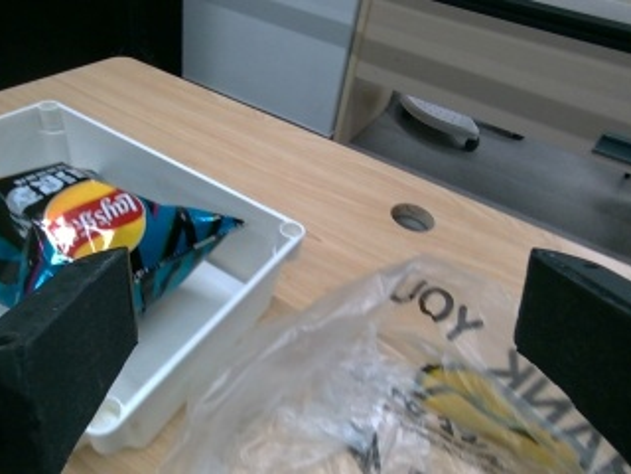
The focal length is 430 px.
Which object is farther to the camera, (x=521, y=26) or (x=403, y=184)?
(x=521, y=26)

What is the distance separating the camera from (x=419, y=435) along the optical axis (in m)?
0.294

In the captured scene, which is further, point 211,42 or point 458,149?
point 458,149

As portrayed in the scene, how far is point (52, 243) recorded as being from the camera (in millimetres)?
233

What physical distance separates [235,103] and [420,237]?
0.344m

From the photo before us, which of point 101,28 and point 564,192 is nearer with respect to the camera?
point 101,28

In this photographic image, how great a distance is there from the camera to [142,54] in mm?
1590

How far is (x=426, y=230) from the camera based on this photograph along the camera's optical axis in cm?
47.6

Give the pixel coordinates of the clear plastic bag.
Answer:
(383,394)

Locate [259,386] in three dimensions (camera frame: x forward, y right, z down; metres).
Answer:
(0.254, -0.034, 0.089)

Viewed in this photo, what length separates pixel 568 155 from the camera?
2057 millimetres

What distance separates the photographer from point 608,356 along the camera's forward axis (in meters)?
0.074

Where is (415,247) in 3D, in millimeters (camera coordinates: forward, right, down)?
(450, 102, 11)

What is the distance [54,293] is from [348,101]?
5.266ft

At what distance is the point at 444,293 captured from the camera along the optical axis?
33.4 cm

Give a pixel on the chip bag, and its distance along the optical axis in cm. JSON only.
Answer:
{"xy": [68, 241], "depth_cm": 23.7}

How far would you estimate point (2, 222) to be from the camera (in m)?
0.274

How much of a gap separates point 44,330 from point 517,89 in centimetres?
150.2

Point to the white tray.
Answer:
(265, 267)

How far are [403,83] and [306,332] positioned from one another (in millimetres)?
1380
